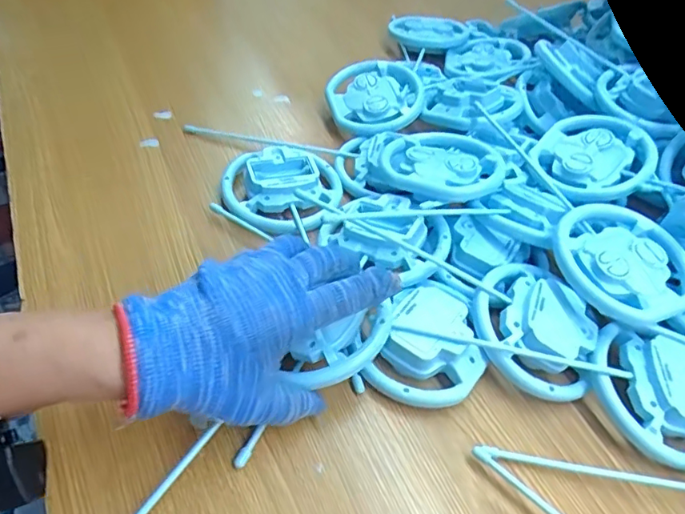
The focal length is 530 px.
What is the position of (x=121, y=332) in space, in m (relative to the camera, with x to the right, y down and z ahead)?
(-0.110, 0.037, 0.260)

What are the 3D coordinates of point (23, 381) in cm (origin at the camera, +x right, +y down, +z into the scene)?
(-14.9, 5.8, 24.5)

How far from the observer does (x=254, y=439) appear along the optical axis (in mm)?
314

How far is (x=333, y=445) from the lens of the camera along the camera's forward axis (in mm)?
327

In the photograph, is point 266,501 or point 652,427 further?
point 652,427

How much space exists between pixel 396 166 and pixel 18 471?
360 mm

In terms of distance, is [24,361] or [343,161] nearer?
[24,361]

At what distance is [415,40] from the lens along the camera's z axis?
0.751m

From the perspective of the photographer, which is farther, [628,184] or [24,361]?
[628,184]

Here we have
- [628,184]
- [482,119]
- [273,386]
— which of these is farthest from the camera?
[482,119]

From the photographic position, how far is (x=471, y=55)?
71.2 centimetres

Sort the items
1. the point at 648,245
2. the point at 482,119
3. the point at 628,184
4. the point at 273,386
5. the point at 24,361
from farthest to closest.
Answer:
the point at 482,119, the point at 628,184, the point at 648,245, the point at 273,386, the point at 24,361

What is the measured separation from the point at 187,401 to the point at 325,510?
0.104m

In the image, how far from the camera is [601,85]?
0.560 meters

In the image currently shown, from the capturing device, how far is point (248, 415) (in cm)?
28.8

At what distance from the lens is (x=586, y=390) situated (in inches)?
14.39

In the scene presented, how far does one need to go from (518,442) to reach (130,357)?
0.253 meters

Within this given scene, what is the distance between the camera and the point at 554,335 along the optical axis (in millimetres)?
364

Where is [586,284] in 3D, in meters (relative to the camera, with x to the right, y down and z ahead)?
(0.176, 0.020, 0.380)

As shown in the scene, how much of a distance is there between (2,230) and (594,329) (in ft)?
3.671

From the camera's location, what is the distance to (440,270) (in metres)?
0.415

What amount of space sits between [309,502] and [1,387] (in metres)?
0.171

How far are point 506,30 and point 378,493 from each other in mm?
696
